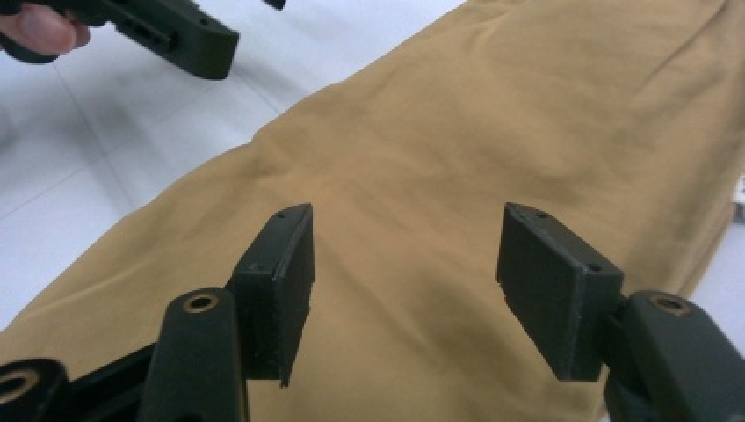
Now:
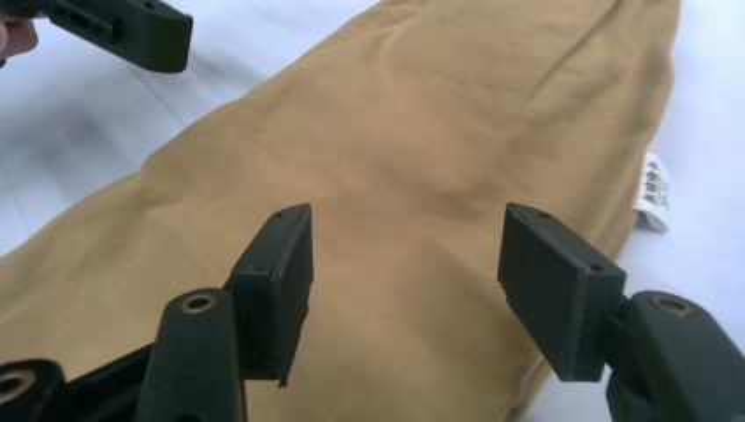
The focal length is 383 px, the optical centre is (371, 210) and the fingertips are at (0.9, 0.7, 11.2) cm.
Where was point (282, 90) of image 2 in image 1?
[387, 74]
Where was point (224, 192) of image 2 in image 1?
[329, 167]
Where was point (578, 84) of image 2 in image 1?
[683, 82]
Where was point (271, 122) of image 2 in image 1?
[374, 104]
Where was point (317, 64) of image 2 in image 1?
[417, 52]
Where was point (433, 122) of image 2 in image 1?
[535, 111]
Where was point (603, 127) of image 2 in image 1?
[705, 123]
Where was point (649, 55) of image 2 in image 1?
out of view
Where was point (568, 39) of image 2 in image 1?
[674, 40]
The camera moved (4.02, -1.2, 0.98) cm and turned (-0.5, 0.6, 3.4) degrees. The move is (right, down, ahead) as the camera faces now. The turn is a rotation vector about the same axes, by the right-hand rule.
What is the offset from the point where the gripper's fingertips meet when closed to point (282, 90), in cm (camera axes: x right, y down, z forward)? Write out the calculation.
In image 1: (387, 74)
Lens distortion: small
Without the rotation = (387, 74) rotated by (0.5, -0.6, -3.4) degrees = (375, 70)
Parallax in x = 375 - 282 = 93 px
Pixels from centre = 375 - 371 = 4 px
Depth = (focal length * move right - pixels from centre * move ahead) / parallax = (383 * 4.02 - 4 * 0.98) / 93 = (1539.66 - 3.92) / 93 = 1535.74 / 93 = 16.5 cm
Right of the camera = (x - centre x) * depth / focal length = (282 - 371) * 16.5 / 383 = -3.8 cm
Down from the camera = (y - centre y) * depth / focal length = (90 - 210) * 16.5 / 383 = -5.2 cm
Offset = (right, down, depth) - fingertips = (-3.8, -5.2, 16.5) - (0.9, 0.7, 11.2) = (-4.7, -5.9, 5.3) cm
If I closed now, would that point be between the fingertips? no
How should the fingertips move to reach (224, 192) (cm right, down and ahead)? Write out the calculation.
In image 1: (329, 167)
Lens distortion: small
Without the rotation = (329, 167) rotated by (0.5, -0.6, -3.4) degrees = (322, 166)
Parallax in x = 322 - 224 = 98 px
Pixels from centre = 322 - 371 = -49 px
Depth = (focal length * move right - pixels from centre * move ahead) / parallax = (383 * 4.02 - (-49) * 0.98) / 98 = (1539.66 - (-48.02)) / 98 = 1587.68 / 98 = 16.2 cm
Right of the camera = (x - centre x) * depth / focal length = (224 - 371) * 16.2 / 383 = -6.2 cm
Down from the camera = (y - centre y) * depth / focal length = (192 - 210) * 16.2 / 383 = -0.8 cm
Offset = (right, down, depth) - fingertips = (-6.2, -0.8, 16.2) - (0.9, 0.7, 11.2) = (-7.1, -1.5, 5.0) cm
If I closed now, would that point be between the fingertips? no
